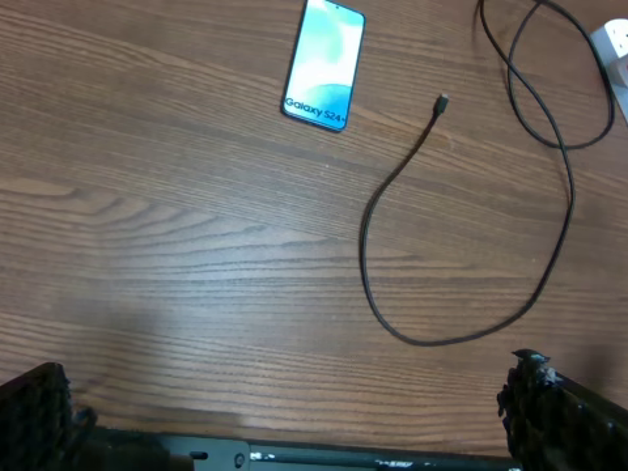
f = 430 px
(1) What is the two-direction offset between the gripper axis and the phone @ (322, 73)?
Solution: Right 52 mm, up 27 mm
(2) How far must I push the gripper forward so the fingertips line up with the phone @ (322, 73)?
Solution: Roughly 437 mm
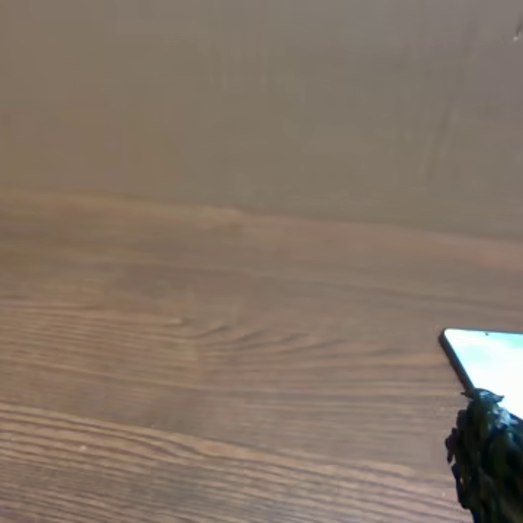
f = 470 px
(3) How far must I push the gripper forward so the fingertips line up with the phone @ (503, 363)?
Solution: Roughly 220 mm
